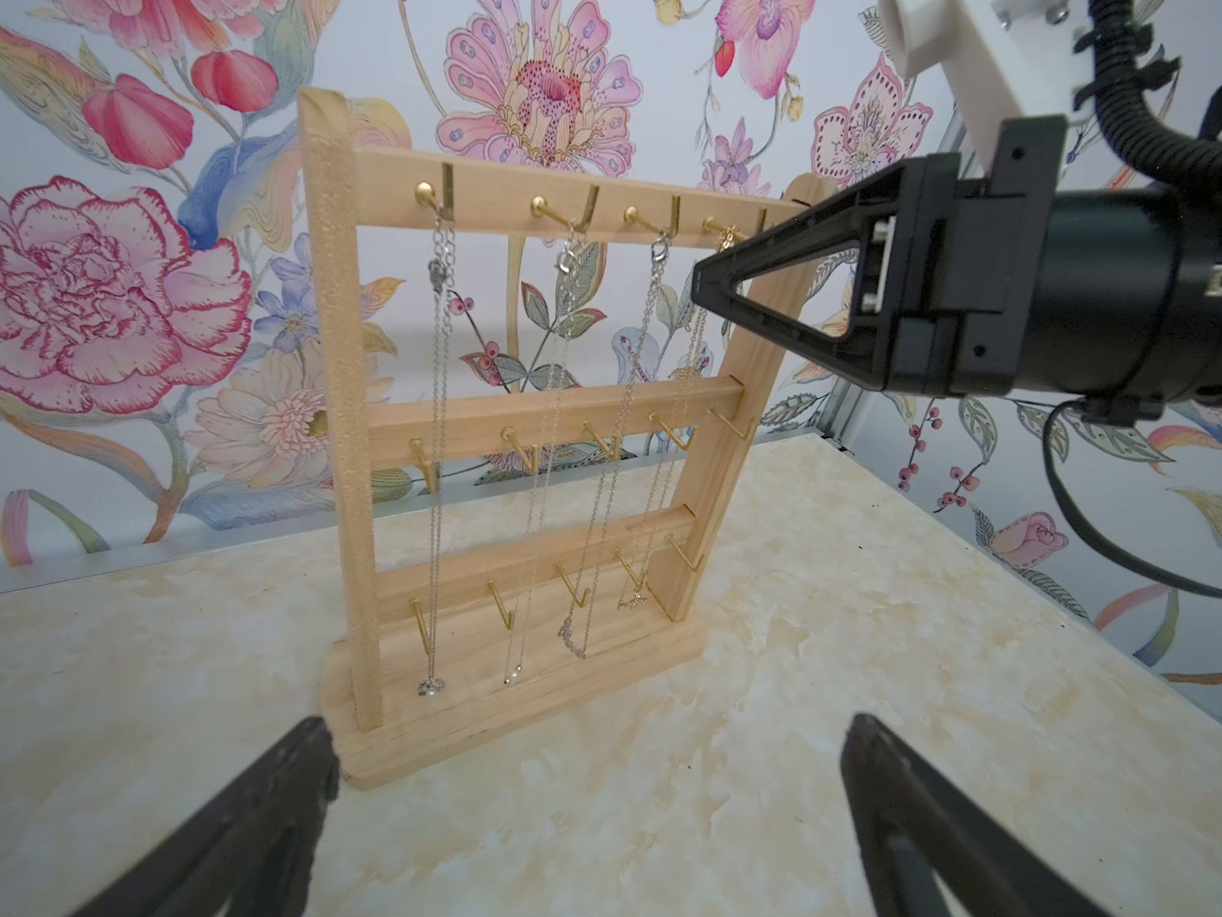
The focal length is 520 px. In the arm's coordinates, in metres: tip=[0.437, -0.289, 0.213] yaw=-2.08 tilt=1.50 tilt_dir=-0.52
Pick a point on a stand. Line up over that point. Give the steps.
Stand: pixel (338, 403)
Spot straight below the gripper: below the picture
Error right in the picture ≈ -0.090 m
Error up in the picture ≈ 0.109 m
Picture right, in the arm's axes = (cos(yaw), sin(yaw)) = (cos(-2.08), sin(-2.08)) = (-0.487, -0.873)
Picture up, in the arm's axes = (-sin(yaw), cos(yaw)) = (0.873, -0.487)
Move = error right × picture right + error up × picture up = -0.090 × (-0.487, -0.873) + 0.109 × (0.873, -0.487) = (0.139, 0.025) m
Goal = tip + move = (0.437, -0.289) + (0.139, 0.025) = (0.576, -0.264) m
Length of the move = √(0.139² + 0.025²) = 0.141 m
Lined up before moving (within 0.02 m)? 0.141 ≥ 0.02, so no
